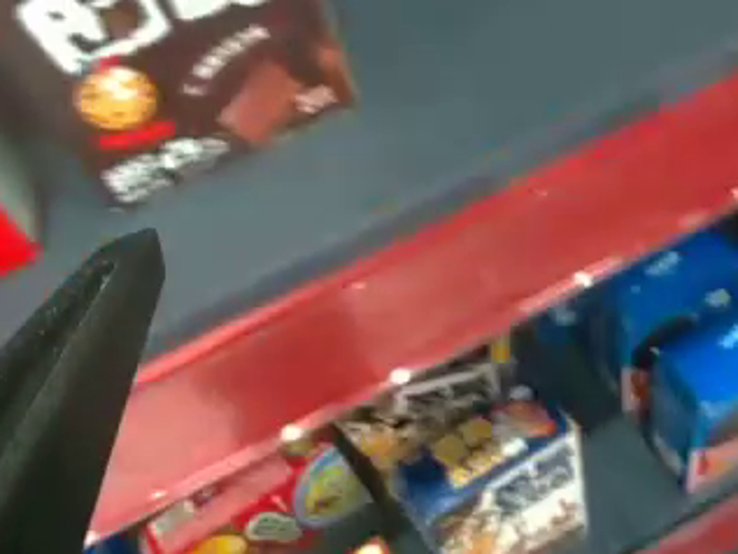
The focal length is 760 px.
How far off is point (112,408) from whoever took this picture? 10.6cm
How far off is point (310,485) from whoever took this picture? 55.6cm
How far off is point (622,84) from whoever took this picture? 24.3cm
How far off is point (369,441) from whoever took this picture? 53.0cm
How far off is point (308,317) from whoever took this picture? 22.3cm
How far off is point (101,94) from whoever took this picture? 23.1cm
